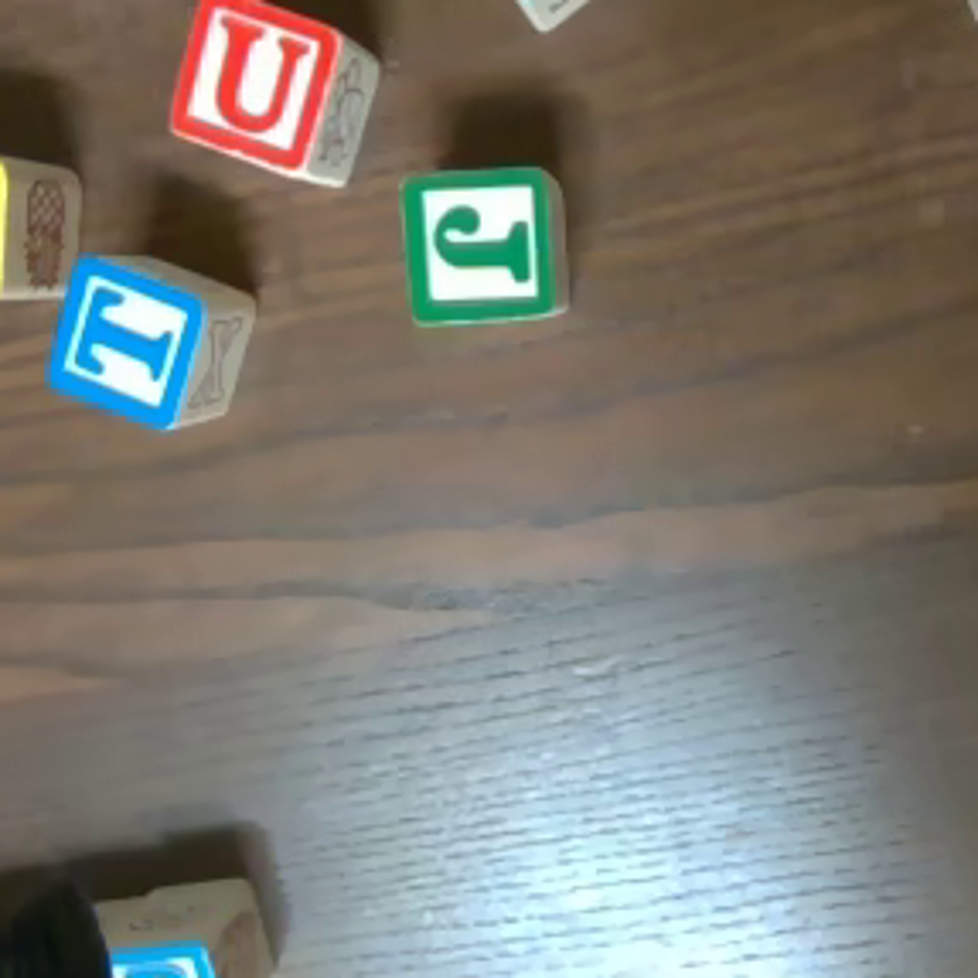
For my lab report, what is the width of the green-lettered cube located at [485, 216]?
0.033 m
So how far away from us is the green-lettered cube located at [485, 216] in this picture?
0.225 m
